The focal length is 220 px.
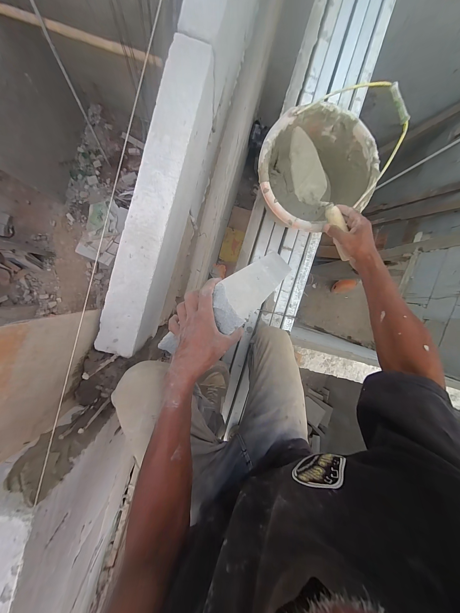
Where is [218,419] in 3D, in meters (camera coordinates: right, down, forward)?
(-0.032, 0.322, 0.621)

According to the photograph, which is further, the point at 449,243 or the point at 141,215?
the point at 449,243

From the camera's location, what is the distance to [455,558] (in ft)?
0.490

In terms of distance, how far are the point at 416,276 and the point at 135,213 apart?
2.481 meters

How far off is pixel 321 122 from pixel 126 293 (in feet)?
2.033

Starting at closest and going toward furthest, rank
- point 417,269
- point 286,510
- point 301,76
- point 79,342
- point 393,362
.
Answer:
point 286,510
point 393,362
point 79,342
point 301,76
point 417,269

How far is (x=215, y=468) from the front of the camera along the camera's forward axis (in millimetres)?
418

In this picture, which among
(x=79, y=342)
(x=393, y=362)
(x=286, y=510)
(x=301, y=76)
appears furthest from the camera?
(x=301, y=76)

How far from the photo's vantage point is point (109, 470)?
51.6 centimetres

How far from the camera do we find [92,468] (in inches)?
15.29

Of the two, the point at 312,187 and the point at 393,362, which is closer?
the point at 393,362

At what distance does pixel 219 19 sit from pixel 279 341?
2.285 feet

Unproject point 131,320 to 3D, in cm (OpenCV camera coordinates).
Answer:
(-18.9, 2.7, 41.9)

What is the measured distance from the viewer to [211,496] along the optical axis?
0.388m

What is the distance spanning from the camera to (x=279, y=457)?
461mm

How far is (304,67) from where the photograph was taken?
0.684 metres

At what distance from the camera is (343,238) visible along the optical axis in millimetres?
459

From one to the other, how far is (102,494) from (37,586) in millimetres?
270

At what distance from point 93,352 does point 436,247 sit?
101.18 inches

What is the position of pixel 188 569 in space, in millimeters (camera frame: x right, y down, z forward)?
(-45, 289, 240)

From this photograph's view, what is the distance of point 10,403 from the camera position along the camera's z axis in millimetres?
274

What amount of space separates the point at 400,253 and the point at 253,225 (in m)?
2.311

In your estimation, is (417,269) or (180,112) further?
(417,269)
